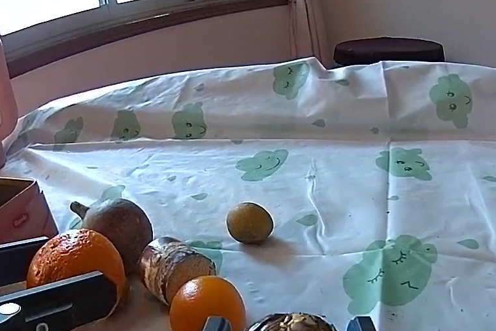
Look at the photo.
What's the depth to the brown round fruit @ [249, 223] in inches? 9.7
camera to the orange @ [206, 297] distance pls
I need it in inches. 6.7
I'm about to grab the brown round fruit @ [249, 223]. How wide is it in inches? 1.2
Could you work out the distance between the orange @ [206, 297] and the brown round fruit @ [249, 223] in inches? 3.3
